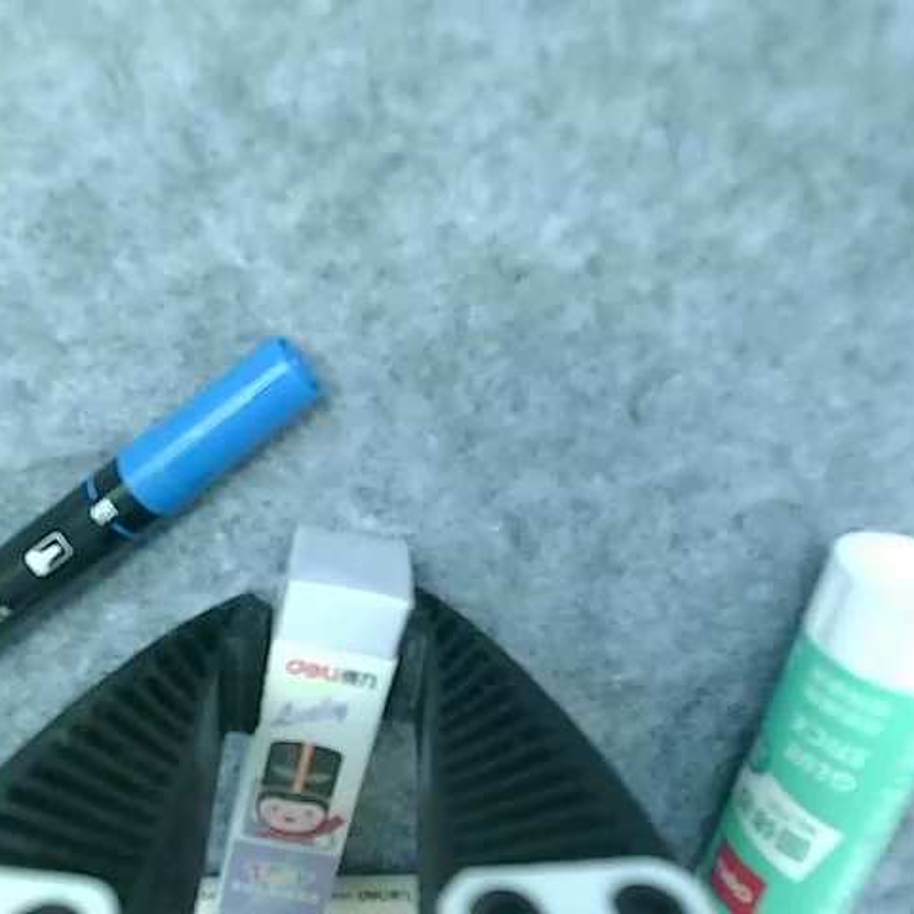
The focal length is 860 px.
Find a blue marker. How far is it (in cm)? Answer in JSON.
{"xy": [88, 524], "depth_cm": 10.5}
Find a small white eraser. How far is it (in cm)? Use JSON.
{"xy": [326, 734], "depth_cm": 10.6}
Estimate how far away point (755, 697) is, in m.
0.125
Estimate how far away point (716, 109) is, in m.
0.093
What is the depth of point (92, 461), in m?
0.112
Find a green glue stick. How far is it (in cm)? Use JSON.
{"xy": [829, 741], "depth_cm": 10.8}
